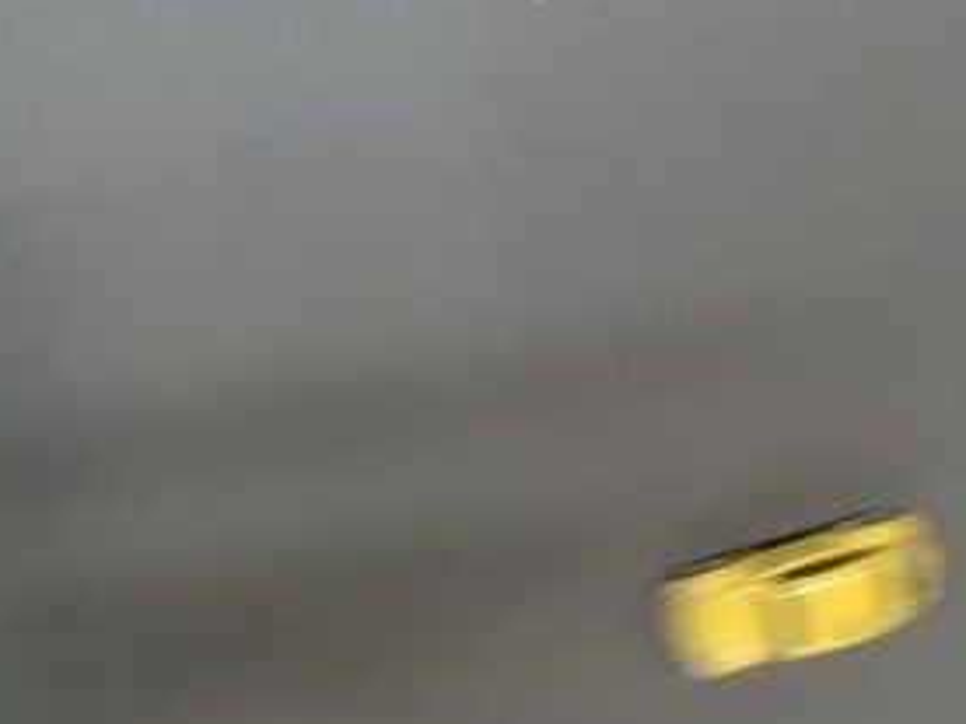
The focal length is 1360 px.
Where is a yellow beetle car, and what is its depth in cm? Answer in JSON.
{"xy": [848, 582], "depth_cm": 54.6}
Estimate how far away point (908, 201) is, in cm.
54.4
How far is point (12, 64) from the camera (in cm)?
53.3
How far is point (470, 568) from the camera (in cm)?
57.7
